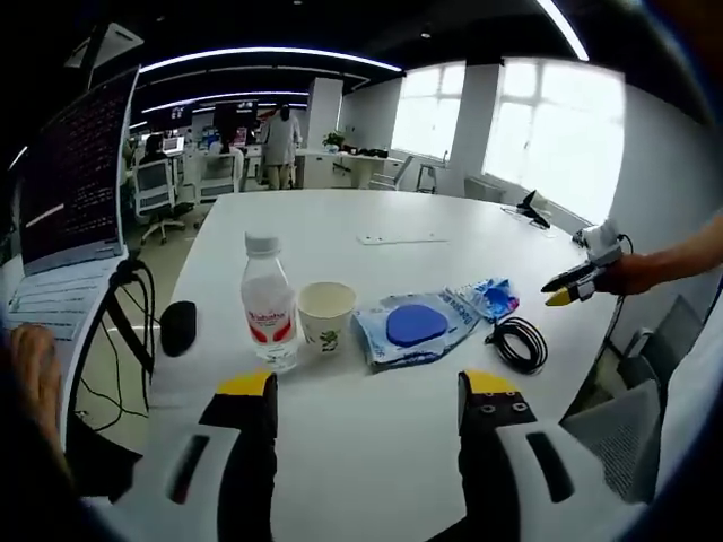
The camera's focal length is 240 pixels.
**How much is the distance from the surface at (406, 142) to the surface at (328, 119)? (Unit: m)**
2.27 meters

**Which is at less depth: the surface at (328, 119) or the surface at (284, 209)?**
The surface at (284, 209)

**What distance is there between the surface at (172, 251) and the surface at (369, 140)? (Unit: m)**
4.75 meters

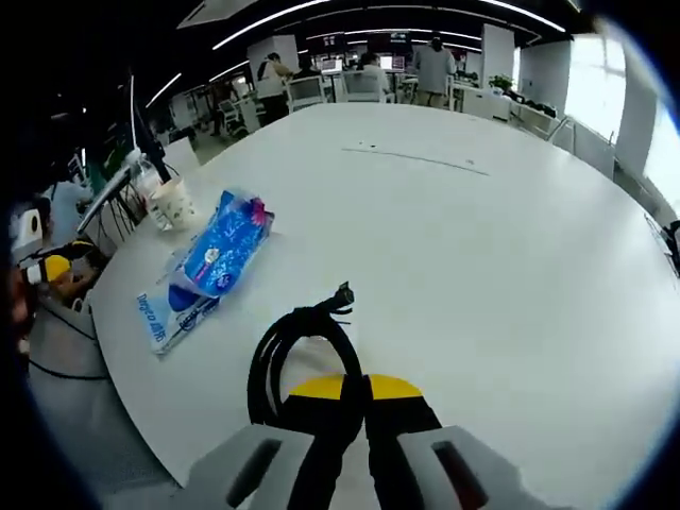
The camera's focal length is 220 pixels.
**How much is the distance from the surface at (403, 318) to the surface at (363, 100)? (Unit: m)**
2.69 meters

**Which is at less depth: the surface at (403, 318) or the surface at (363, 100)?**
The surface at (403, 318)

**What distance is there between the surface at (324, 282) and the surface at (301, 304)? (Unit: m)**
0.03 meters

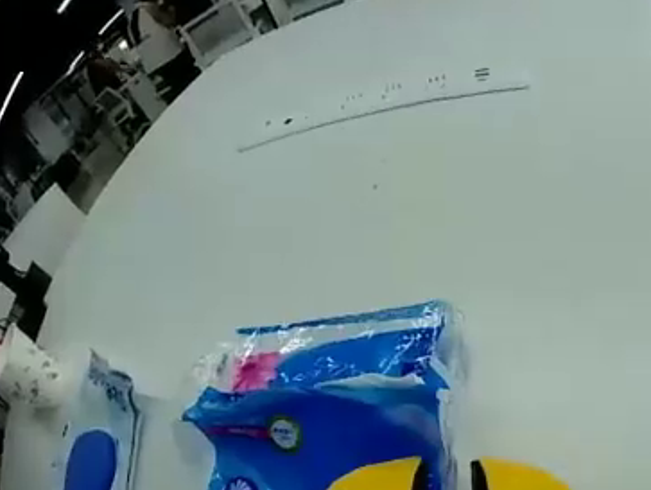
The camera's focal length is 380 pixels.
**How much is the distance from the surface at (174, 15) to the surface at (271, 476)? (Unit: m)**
3.35 meters

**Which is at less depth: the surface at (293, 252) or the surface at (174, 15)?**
The surface at (293, 252)

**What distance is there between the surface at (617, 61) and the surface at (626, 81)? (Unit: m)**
0.04 meters

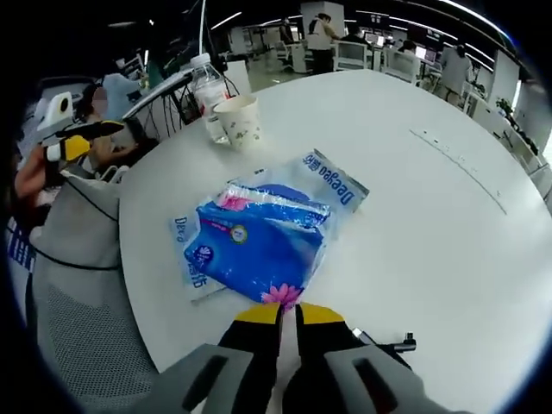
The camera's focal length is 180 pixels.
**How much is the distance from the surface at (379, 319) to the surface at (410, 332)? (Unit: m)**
0.03 meters

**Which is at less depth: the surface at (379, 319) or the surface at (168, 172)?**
The surface at (379, 319)

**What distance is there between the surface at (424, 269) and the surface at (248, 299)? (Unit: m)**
0.19 meters

